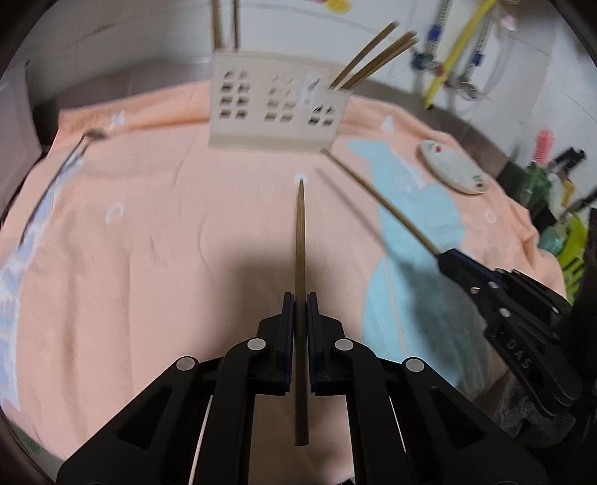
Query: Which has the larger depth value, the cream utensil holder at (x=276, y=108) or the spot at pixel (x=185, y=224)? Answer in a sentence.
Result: Seen from the camera, of the cream utensil holder at (x=276, y=108) and the spot at pixel (x=185, y=224) the further one is the cream utensil holder at (x=276, y=108).
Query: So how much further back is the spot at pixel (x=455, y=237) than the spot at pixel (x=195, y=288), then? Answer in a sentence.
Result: With the spot at pixel (x=195, y=288) set to zero depth, the spot at pixel (x=455, y=237) sits at 113 millimetres.
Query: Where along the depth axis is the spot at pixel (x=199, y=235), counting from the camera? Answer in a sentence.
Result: The distance between the camera and the spot at pixel (x=199, y=235) comes out to 201 millimetres.
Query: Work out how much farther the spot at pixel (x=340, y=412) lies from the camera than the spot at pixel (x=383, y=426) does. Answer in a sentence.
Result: Along the optical axis, the spot at pixel (x=340, y=412) is offset behind the spot at pixel (x=383, y=426) by 90 millimetres.
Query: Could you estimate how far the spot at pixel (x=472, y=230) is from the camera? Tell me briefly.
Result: The spot at pixel (x=472, y=230) sits 305 millimetres from the camera.
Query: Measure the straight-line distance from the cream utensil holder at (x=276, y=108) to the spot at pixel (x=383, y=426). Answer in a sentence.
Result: Between the cream utensil holder at (x=276, y=108) and the spot at pixel (x=383, y=426), the distance is 319 millimetres.
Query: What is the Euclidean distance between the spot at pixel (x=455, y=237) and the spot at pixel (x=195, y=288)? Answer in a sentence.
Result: The real-world distance between the spot at pixel (x=455, y=237) and the spot at pixel (x=195, y=288) is approximately 333 millimetres.
